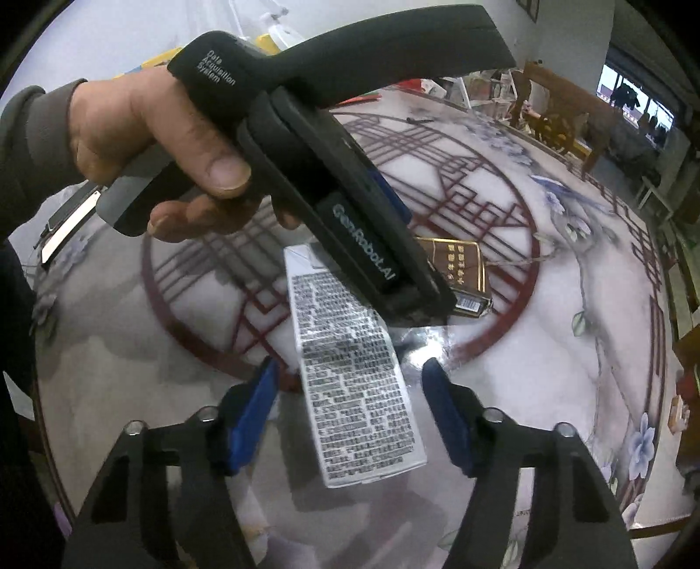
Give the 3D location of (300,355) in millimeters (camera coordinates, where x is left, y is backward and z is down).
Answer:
(19, -100, 23)

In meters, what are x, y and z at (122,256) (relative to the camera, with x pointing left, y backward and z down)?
(0.238, -0.204, -0.040)

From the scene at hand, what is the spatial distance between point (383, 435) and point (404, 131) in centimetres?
38.9

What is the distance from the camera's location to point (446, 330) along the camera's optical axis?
0.542 feet

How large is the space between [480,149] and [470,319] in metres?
0.300

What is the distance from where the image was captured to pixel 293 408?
0.453 ft

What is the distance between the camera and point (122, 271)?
19.4 cm

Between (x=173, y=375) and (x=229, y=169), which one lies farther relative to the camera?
(x=173, y=375)

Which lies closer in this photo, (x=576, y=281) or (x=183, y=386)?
(x=183, y=386)

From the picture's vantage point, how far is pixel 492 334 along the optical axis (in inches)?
6.42

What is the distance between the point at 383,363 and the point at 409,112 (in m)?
0.474

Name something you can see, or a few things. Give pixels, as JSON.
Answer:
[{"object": "flat metal strip", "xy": [70, 223]}]

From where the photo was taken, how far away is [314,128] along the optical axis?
0.205 feet

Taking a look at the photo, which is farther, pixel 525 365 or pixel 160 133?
pixel 525 365

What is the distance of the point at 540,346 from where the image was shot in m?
0.157

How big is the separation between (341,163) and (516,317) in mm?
169

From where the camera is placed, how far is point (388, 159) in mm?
285

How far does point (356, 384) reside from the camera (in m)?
0.094
